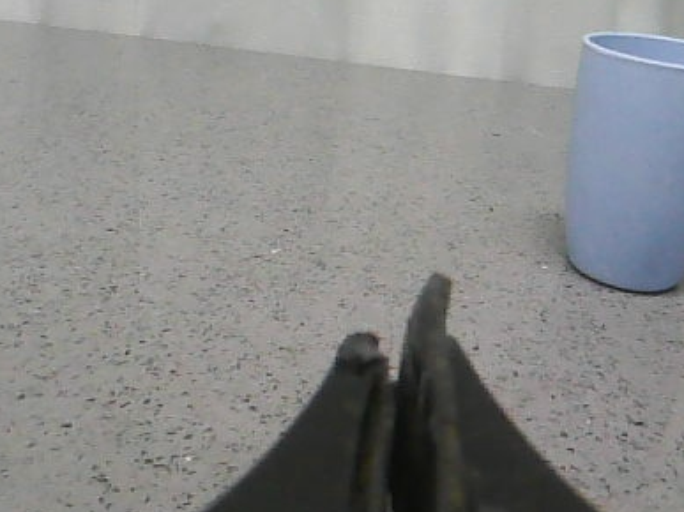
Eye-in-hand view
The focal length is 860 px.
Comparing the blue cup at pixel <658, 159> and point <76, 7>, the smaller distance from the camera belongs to the blue cup at pixel <658, 159>.
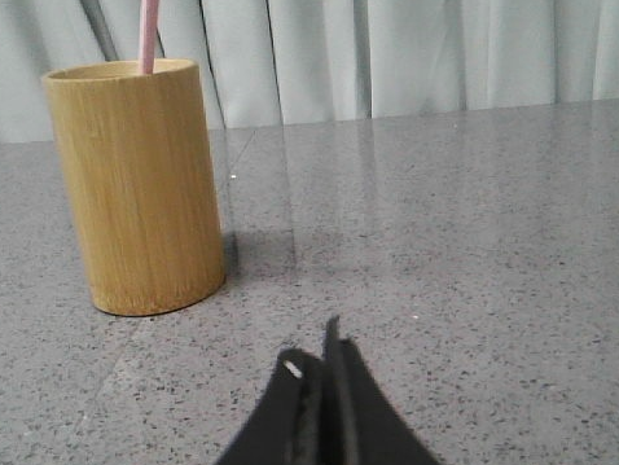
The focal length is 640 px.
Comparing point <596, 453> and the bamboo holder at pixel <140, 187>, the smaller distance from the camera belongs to point <596, 453>.
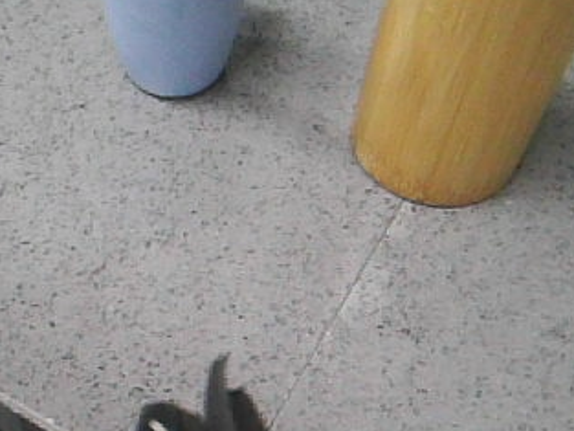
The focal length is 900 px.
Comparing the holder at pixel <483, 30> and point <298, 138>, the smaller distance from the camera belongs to the holder at pixel <483, 30>.
